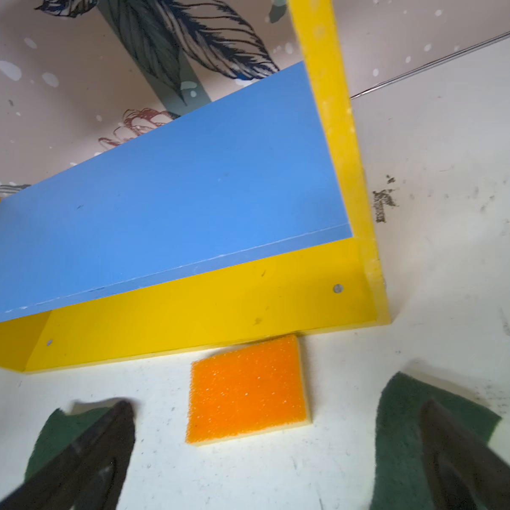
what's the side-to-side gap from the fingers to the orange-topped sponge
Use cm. left 2.6 cm
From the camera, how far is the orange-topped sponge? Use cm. roughly 25.8 cm
